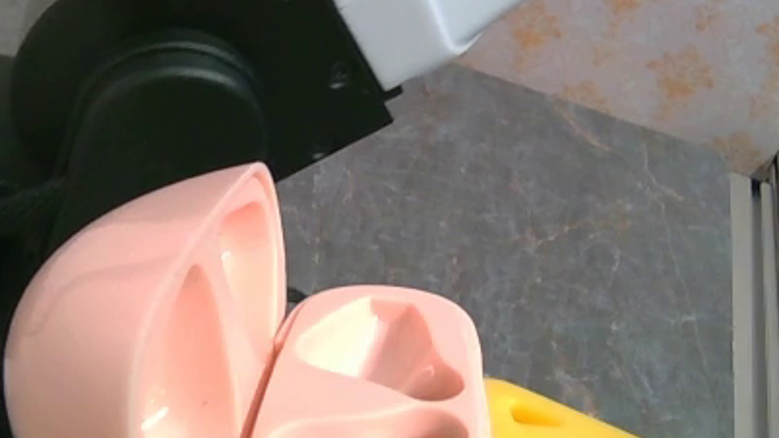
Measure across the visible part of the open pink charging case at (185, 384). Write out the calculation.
Physical size ≈ 4.2 cm
Edge pixels: (6, 384), (481, 384)
Size in pixels = 481 - 6 = 475 px
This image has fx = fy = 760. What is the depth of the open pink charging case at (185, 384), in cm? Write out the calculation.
Distance = focal length × physical size / size in pixels = 760 × 4.2 / 475 = 6.7 cm
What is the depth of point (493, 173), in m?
0.575
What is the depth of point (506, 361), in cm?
42.8
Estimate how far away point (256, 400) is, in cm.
7.0
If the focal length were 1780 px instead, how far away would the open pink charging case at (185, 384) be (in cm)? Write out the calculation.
Distance = focal length × physical size / size in pixels = 1780 × 4.2 / 475 = 15.7 cm
